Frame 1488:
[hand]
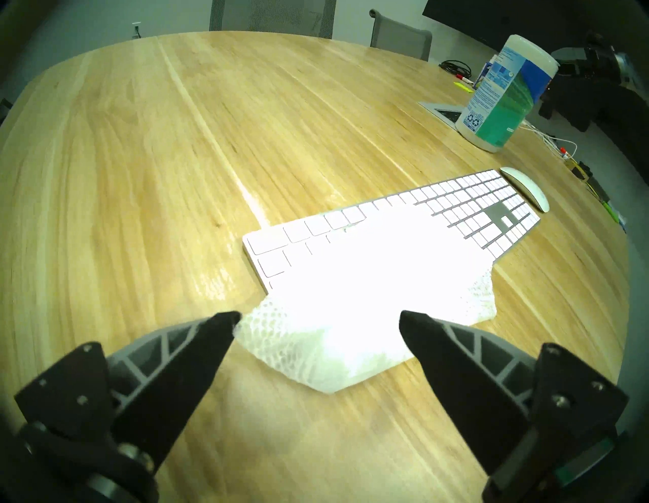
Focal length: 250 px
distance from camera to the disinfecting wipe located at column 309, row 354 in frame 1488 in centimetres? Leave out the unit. 13.1
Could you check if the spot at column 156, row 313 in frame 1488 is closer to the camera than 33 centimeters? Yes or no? Yes
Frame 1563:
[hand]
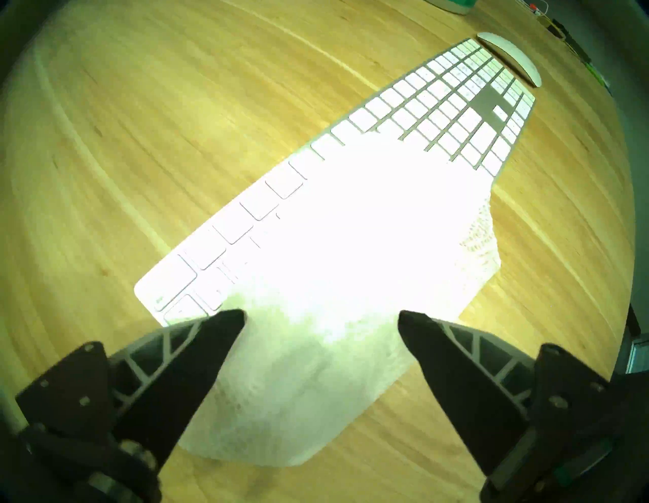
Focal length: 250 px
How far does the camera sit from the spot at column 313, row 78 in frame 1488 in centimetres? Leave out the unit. 43.4
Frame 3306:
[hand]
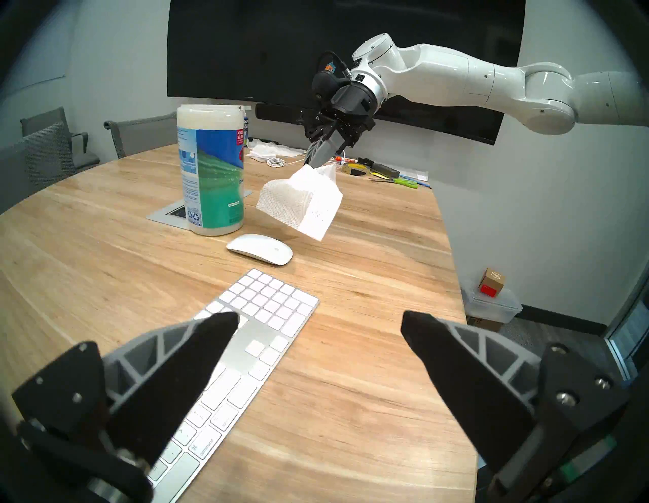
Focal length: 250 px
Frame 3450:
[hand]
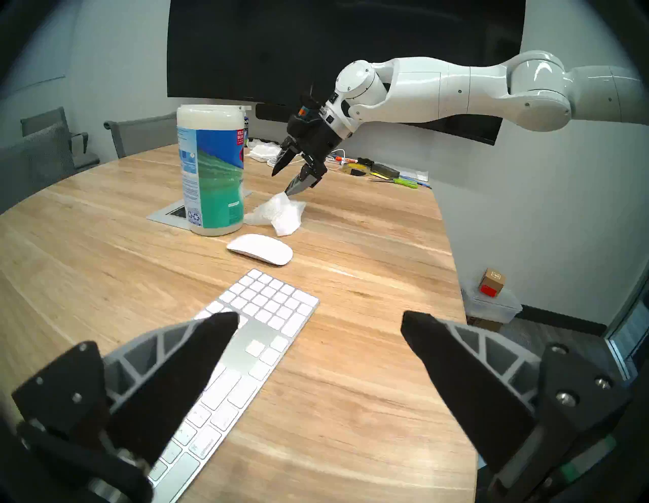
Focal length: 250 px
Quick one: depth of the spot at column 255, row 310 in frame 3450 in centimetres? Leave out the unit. 30.0
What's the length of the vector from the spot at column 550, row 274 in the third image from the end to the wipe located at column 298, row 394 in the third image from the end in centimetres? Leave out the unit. 20.6
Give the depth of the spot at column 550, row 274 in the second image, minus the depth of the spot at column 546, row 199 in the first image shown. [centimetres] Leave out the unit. -20.8
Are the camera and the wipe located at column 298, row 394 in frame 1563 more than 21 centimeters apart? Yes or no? No
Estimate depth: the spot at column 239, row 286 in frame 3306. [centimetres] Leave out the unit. 33.0
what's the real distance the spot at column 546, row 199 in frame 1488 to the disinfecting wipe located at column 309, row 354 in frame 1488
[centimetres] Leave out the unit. 49.5
